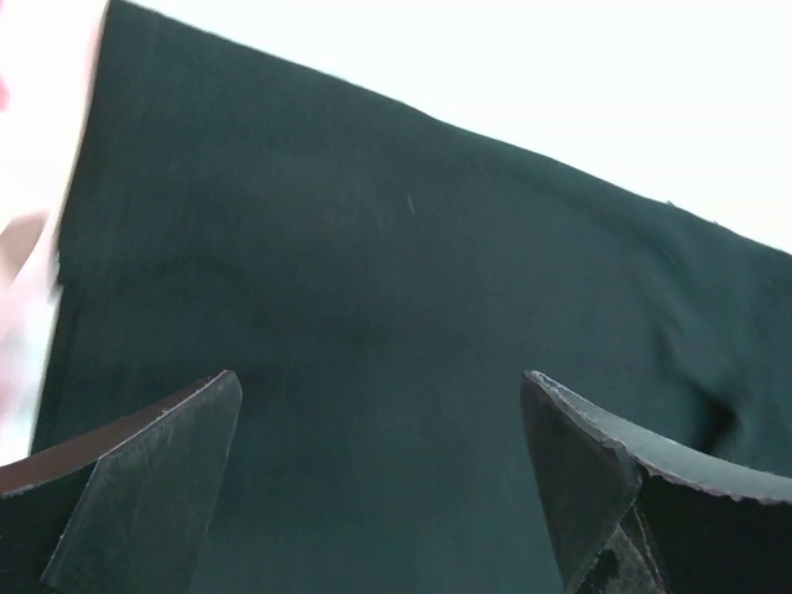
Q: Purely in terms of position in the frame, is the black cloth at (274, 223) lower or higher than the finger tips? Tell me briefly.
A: The black cloth at (274, 223) is higher in the frame.
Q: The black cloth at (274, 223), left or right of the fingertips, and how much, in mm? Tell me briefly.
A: From here, 49 millimetres left.
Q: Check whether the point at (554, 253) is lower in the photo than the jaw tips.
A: No.
